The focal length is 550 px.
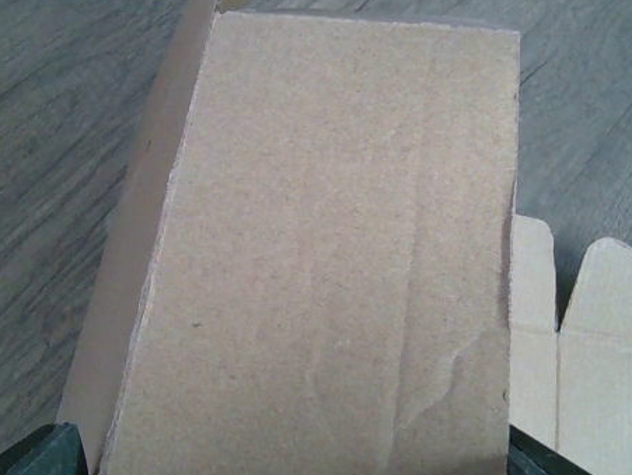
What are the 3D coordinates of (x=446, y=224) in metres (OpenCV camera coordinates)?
(0.022, -0.002, 0.094)

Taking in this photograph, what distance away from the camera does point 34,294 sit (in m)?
0.258

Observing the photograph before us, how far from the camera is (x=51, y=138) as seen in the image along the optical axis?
0.927ft

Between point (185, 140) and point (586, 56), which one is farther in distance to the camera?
point (586, 56)

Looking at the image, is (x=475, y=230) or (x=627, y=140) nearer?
(x=475, y=230)

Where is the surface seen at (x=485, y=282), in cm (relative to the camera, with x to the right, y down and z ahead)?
(2.7, 0.7, 9.1)

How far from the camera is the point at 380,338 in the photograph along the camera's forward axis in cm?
8.7

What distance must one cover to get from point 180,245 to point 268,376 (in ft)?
0.087

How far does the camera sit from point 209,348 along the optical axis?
3.38 inches

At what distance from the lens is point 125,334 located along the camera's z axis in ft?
0.306

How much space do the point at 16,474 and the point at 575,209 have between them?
0.325m

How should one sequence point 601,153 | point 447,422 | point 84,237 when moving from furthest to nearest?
point 601,153, point 84,237, point 447,422

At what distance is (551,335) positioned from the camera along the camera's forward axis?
291 millimetres

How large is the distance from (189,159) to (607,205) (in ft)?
1.004

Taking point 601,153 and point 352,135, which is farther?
point 601,153

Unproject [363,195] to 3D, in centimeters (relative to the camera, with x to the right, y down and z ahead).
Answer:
(0.8, -0.7, 9.5)

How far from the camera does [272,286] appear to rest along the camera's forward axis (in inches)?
3.52

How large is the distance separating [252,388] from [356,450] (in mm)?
18

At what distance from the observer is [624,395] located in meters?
0.295

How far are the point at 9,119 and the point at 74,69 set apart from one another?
45mm

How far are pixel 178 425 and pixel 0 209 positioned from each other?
0.235 m

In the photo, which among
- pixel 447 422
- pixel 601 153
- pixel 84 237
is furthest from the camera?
pixel 601 153

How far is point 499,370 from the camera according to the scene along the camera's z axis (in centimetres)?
8.6
